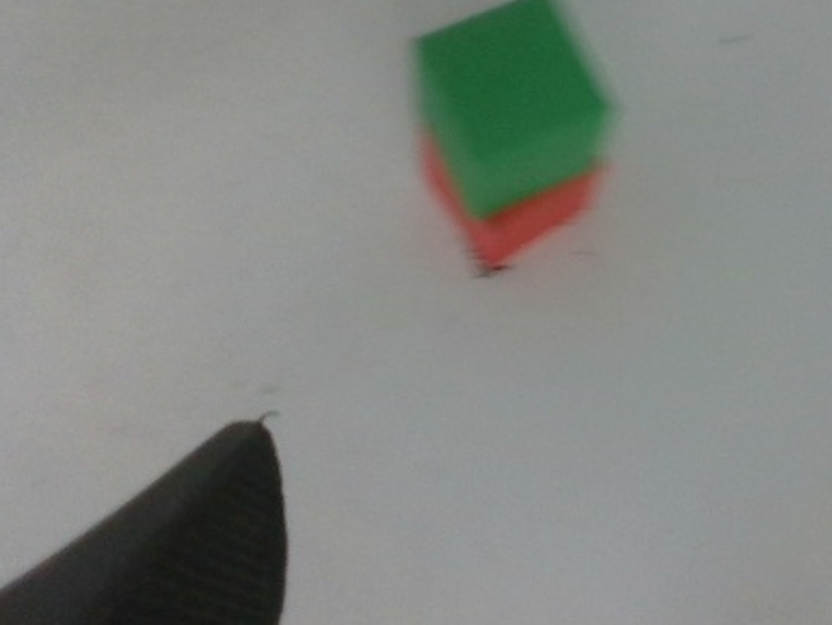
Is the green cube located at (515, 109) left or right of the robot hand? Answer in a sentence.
Compared with the jaws, the green cube located at (515, 109) is off to the left.
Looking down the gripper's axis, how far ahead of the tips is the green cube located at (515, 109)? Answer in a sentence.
Counting only the direction the gripper points, the green cube located at (515, 109) is ahead of the jaw tips by 211 millimeters.
